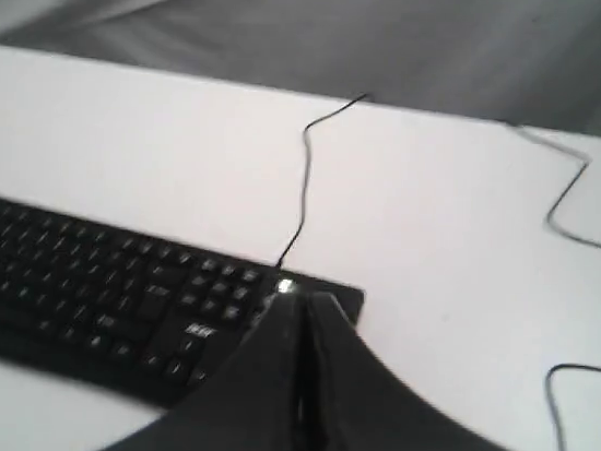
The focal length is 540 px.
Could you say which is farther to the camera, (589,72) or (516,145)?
(589,72)

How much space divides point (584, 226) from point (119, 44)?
1.177 meters

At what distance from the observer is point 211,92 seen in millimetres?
707

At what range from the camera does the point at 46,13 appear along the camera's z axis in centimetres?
128.8

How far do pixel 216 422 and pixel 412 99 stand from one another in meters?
1.283

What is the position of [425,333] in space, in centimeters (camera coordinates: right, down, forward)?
(10.0, 8.7, 43.7)

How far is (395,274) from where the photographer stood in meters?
0.481

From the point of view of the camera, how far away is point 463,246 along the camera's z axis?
1.649 ft

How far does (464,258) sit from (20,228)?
409 millimetres

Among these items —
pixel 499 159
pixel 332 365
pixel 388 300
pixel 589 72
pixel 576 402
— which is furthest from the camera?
pixel 589 72

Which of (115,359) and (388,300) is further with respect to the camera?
(388,300)

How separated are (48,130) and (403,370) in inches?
19.85

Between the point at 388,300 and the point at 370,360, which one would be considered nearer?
the point at 370,360

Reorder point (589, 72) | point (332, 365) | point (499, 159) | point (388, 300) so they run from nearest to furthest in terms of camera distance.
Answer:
point (332, 365) < point (388, 300) < point (499, 159) < point (589, 72)

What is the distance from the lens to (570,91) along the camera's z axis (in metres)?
1.165

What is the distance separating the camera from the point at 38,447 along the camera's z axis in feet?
1.240

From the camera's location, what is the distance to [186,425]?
0.212ft

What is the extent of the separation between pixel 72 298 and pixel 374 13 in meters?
0.937

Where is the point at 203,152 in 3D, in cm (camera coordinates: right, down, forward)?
(-11.1, -8.4, 61.4)

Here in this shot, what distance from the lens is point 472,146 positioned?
611 mm

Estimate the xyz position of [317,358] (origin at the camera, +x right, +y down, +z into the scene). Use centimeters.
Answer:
(0.3, 2.2, 8.9)

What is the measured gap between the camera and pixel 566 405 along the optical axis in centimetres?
39.2

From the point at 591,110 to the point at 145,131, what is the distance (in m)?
0.991
